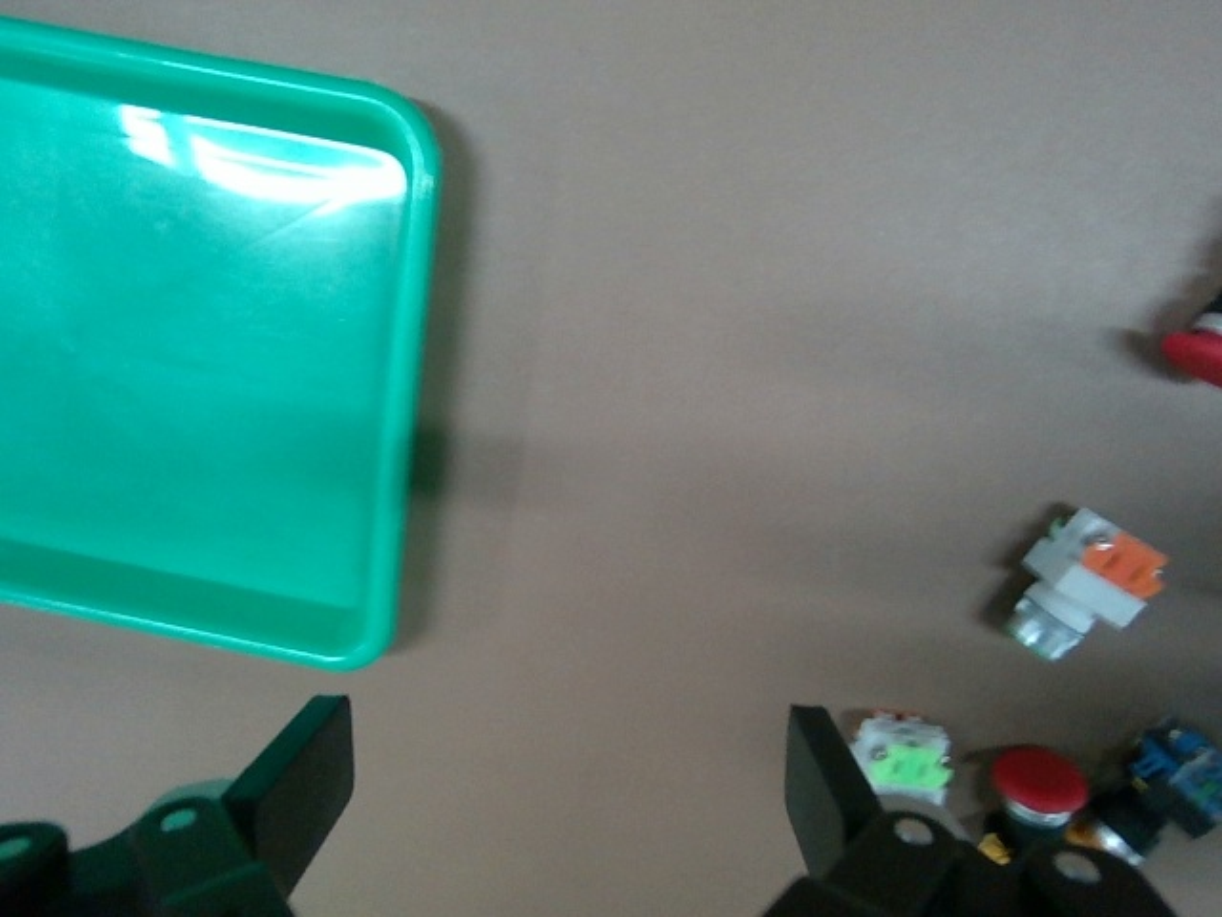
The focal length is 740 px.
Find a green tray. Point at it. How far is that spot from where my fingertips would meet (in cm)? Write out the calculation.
Where the fingertips would meet: pixel (570, 746), depth ≈ 16.4 cm
Green tray: pixel (218, 220), depth ≈ 31.2 cm
Ahead = object depth - fingertip depth = 31.2 - 16.4 = 14.8 cm
Right of the fingertips ≈ -15.9 cm
Down from the fingertips ≈ -16.7 cm
Total distance = √(ahead² + right² + down²) = √(14.8² + (-15.9)² + (-16.7)²) = 27.4 cm
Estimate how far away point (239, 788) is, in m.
0.116
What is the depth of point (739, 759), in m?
0.373
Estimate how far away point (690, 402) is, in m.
0.321
